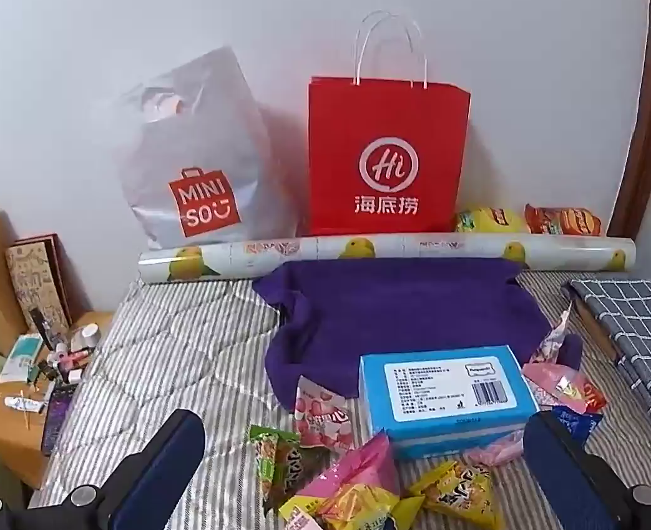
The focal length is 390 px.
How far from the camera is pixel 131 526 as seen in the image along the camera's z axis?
6.2 cm

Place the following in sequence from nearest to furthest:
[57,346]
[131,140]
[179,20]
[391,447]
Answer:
[391,447]
[131,140]
[179,20]
[57,346]

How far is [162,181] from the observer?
0.51 m

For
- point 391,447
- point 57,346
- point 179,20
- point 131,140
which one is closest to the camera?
point 391,447

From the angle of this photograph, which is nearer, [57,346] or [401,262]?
[401,262]

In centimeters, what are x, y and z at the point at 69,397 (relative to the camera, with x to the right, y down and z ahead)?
(-47.8, 22.4, 56.0)

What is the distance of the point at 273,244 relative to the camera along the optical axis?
1.785ft

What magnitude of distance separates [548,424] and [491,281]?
0.47 metres

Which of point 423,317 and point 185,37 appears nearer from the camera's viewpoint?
point 423,317

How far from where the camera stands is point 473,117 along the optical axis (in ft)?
2.05

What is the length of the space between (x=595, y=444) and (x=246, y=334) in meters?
0.43

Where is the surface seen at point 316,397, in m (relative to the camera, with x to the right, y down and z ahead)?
(-0.010, 0.126, 0.353)

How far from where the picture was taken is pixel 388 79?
59.3cm

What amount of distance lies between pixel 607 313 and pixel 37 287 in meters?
1.08

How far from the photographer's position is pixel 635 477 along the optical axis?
0.834ft

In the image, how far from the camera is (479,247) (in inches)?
21.75

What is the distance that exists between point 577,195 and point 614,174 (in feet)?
0.39

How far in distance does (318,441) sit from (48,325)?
0.68 meters

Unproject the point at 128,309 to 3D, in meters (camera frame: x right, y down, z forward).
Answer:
(-0.293, 0.058, 0.513)

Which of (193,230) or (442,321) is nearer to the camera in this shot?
(442,321)

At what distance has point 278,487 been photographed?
268 mm

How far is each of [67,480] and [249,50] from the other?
643mm

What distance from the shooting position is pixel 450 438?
29.9 cm
